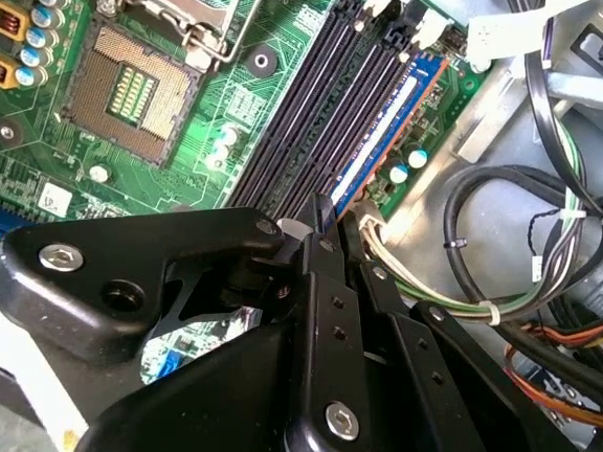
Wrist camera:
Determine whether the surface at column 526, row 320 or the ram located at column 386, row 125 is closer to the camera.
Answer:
the ram located at column 386, row 125
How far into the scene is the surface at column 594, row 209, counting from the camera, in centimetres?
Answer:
15.0 cm
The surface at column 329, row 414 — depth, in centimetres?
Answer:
6.2 cm
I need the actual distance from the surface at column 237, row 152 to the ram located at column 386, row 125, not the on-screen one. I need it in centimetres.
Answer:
6.2 cm
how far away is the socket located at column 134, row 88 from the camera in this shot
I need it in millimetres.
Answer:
162 mm
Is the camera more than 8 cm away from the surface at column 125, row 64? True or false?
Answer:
true
